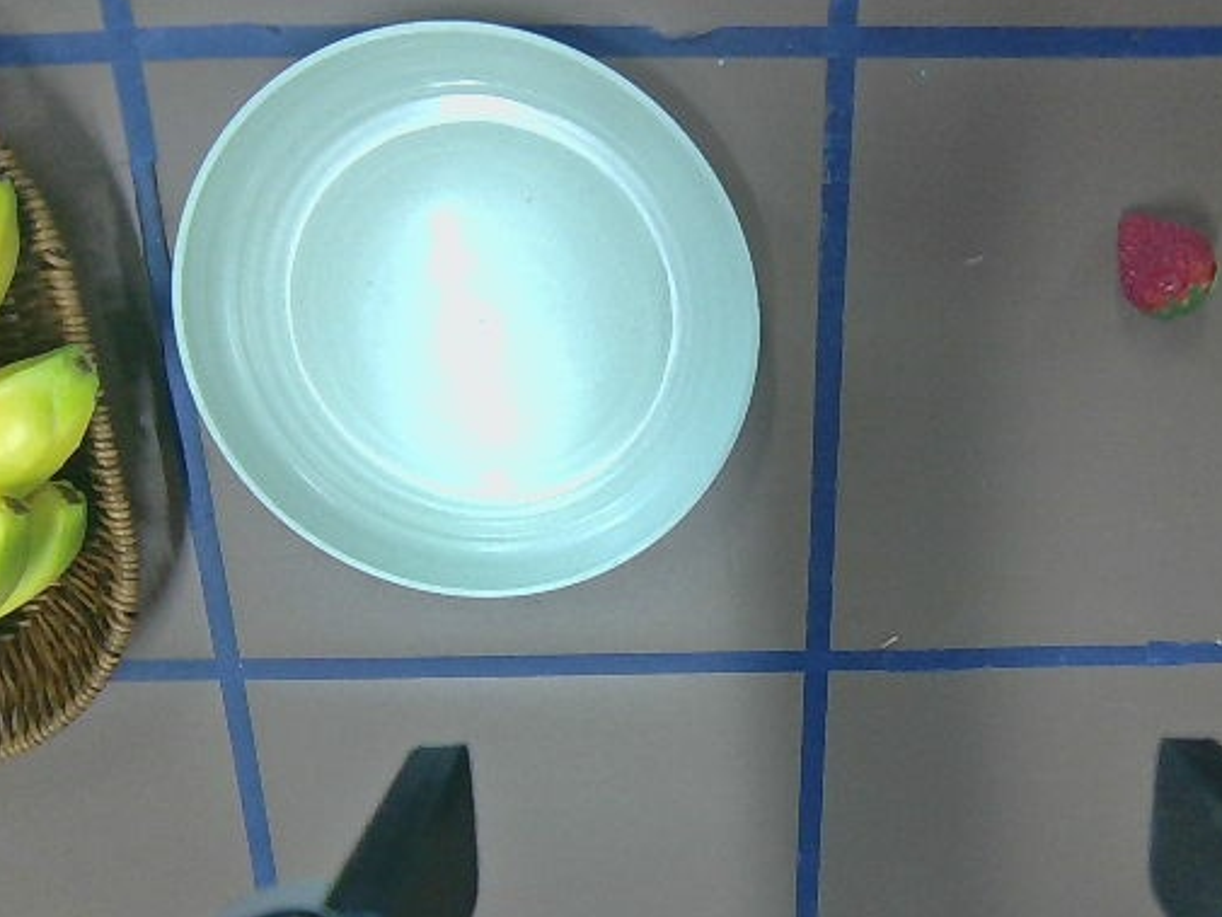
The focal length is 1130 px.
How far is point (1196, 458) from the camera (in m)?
0.44
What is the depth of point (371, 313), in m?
0.40
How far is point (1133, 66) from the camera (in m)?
0.39
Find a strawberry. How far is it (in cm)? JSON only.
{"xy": [1165, 264], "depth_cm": 38.4}
